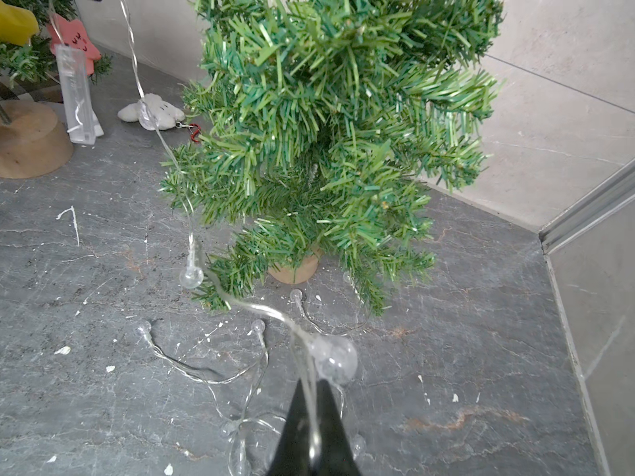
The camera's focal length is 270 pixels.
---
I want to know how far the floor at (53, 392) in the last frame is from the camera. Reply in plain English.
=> The floor at (53, 392) in the last frame sits about 10.1 inches away.
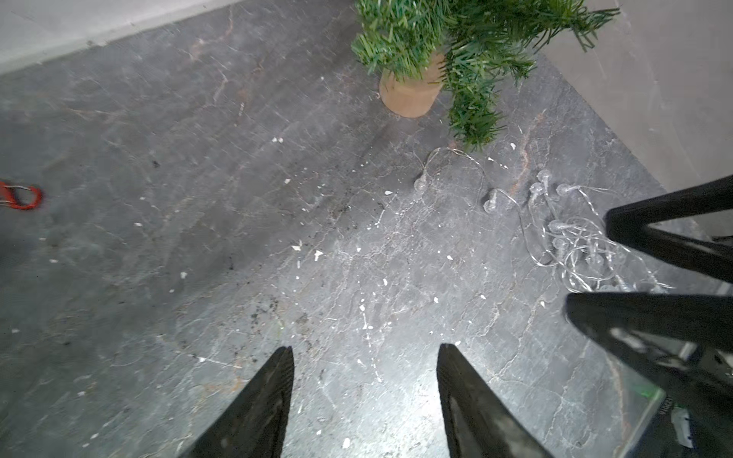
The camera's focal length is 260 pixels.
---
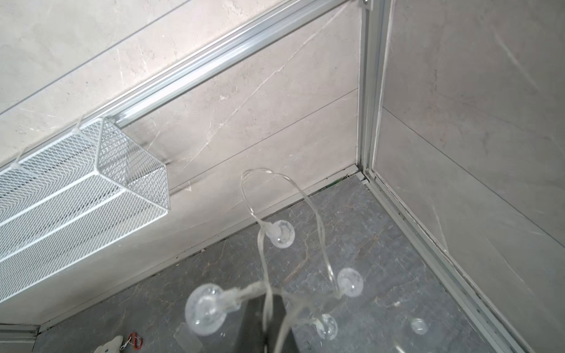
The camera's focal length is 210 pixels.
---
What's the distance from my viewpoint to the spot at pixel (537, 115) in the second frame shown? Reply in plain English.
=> 15.8 inches from the camera.
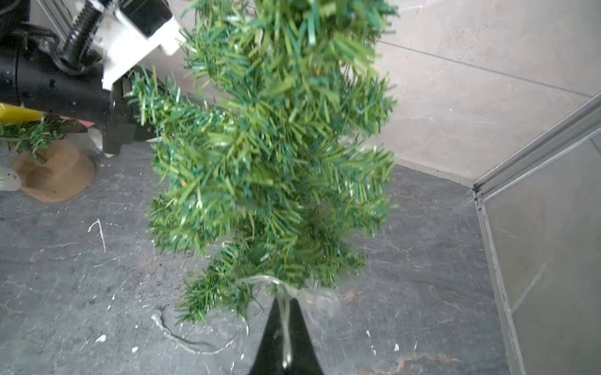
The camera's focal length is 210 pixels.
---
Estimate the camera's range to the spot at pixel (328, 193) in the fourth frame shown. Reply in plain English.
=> Somewhere near 7.9 inches.
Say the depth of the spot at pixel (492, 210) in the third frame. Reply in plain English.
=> Somewhere near 13.3 inches.
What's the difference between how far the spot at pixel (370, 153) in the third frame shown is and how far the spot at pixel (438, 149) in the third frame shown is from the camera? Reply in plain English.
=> About 7.4 inches further away.
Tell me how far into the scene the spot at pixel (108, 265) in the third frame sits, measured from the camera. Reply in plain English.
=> That's 21.2 inches.
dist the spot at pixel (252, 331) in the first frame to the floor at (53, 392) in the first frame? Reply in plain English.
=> They're about 7.5 inches apart.
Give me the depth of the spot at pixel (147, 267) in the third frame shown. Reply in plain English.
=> The spot at pixel (147, 267) in the third frame shown sits about 23.9 inches away.
